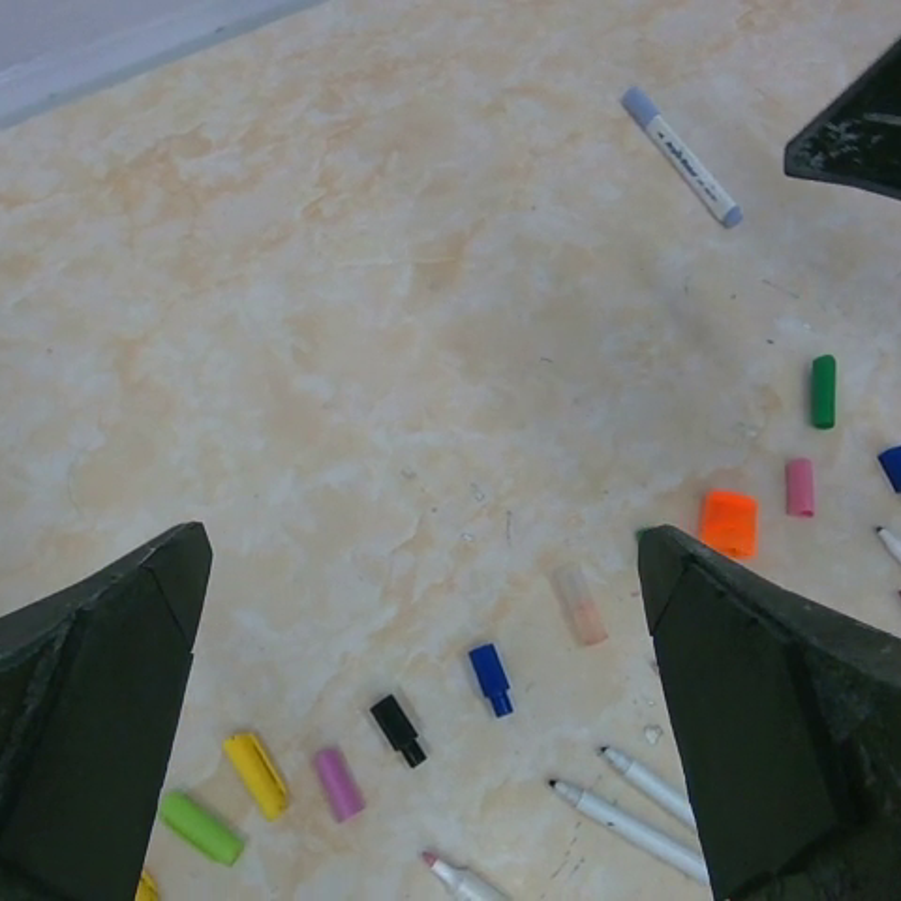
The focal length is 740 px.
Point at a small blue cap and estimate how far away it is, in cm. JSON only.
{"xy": [494, 684], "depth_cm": 34.8}
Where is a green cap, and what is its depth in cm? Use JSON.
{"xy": [207, 834], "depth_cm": 32.7}
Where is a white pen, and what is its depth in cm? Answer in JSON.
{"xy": [603, 811], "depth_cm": 32.8}
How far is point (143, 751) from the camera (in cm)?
11.5
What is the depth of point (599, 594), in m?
0.373
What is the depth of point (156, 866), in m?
0.328
